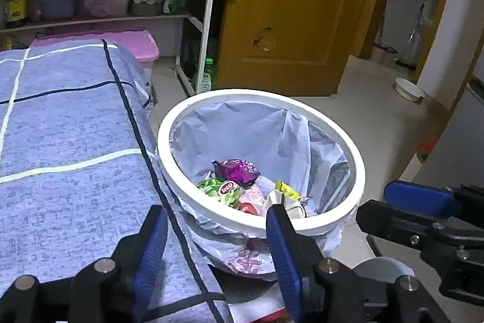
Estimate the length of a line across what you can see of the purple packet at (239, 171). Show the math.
Physical size ≈ 6.3 cm
Endpoints: (213, 161), (256, 178)
Size in pixels = √((256 - 213)² + (178 - 161)²) = 46 px
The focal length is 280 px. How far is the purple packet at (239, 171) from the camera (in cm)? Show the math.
Depth = focal length · physical size / size in pixels = 280 · 6.3 / 46 = 38.3 cm
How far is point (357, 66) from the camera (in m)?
2.267
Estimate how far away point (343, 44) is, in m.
1.425
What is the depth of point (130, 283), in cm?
7.2
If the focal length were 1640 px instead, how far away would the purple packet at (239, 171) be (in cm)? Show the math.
Depth = focal length · physical size / size in pixels = 1640 · 6.3 / 46 = 224.6 cm
